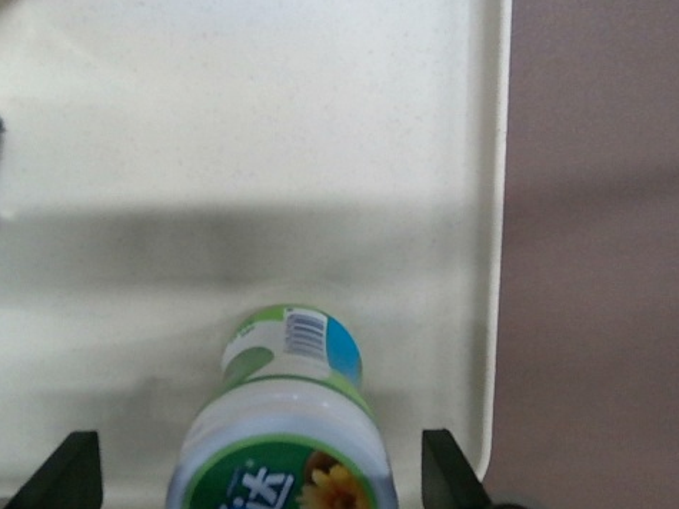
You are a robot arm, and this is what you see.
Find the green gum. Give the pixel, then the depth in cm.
column 283, row 489, 13 cm
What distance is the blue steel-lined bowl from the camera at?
Not in view
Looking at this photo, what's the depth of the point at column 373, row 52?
Approx. 18 cm
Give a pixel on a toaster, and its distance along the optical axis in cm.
Not found
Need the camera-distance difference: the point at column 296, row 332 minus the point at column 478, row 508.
Approx. 7 cm
